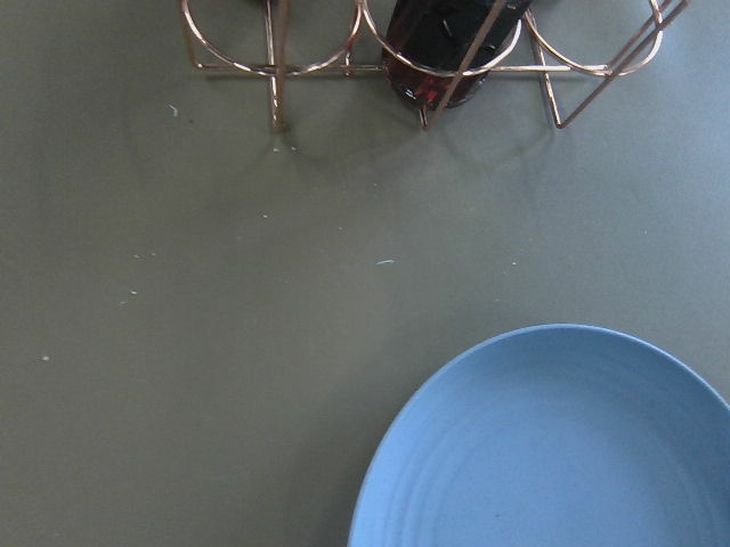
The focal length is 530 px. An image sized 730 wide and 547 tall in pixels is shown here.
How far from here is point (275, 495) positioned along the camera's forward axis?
10.06 inches

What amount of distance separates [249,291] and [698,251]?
0.278m

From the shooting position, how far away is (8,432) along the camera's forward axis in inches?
9.57

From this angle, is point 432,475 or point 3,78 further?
point 3,78

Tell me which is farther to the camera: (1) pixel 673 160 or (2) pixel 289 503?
(1) pixel 673 160

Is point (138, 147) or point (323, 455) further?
point (138, 147)

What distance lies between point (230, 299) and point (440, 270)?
0.382 ft

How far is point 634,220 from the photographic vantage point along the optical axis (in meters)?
0.332

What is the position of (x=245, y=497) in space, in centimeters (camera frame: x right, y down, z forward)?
(-5.7, 10.5, 25.3)

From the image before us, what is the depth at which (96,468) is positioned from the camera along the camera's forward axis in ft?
0.805

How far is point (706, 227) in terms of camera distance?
340 millimetres

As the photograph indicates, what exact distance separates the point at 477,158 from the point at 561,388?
0.143 m

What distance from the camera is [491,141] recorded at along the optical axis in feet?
1.081

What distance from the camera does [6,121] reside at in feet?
0.922

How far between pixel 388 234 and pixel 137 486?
17.9 cm

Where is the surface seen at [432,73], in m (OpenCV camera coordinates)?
(0.035, -0.105, 0.273)

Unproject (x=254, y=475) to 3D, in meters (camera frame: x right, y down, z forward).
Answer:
(-0.053, 0.096, 0.256)

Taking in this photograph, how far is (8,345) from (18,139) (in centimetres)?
11.0

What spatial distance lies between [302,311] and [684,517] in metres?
0.228

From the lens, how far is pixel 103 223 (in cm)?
27.5

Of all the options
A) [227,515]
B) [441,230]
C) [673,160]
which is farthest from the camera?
[673,160]

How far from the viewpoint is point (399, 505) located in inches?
9.97

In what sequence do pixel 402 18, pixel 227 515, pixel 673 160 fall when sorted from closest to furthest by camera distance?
pixel 227 515
pixel 402 18
pixel 673 160
